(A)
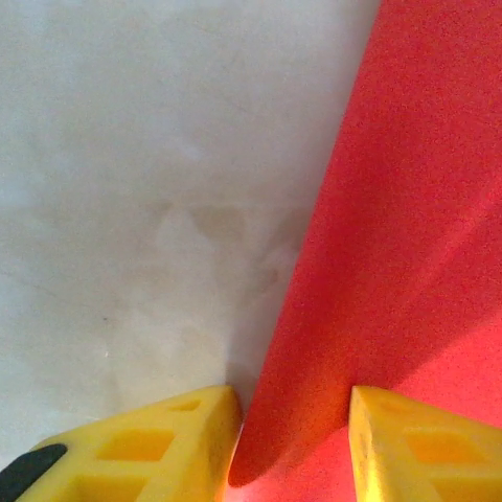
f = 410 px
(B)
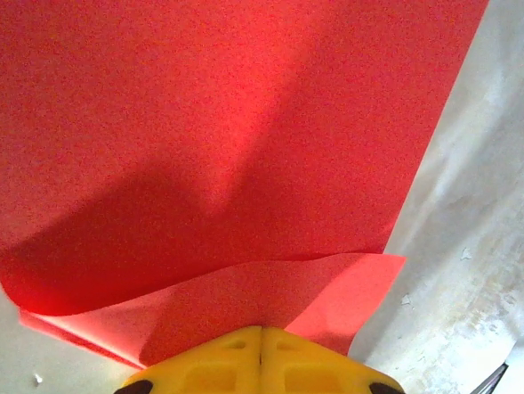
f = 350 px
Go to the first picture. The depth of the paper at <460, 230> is 0.089m.
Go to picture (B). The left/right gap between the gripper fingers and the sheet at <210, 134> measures 0.009m left.
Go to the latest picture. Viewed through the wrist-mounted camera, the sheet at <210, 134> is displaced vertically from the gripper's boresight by 0.058m up.
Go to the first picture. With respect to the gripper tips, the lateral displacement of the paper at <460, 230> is 0.037m right.
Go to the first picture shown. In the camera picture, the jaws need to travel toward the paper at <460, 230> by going up.
